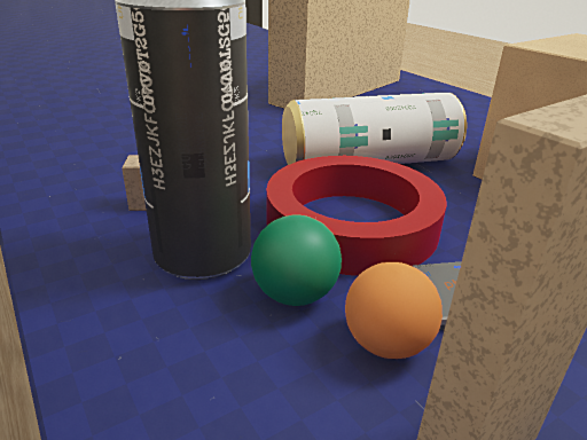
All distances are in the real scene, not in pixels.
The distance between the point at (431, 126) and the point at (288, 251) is 7.7 inches.
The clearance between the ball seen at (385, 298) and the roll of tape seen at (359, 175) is 1.2 inches.
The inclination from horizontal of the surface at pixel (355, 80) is 90°.
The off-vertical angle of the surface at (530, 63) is 0°.
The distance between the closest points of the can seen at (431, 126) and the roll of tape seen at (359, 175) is 0.3 inches.
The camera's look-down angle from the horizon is 31°.
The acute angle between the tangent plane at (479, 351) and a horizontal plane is 90°.
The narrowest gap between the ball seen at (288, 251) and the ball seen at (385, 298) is 0.4 inches.
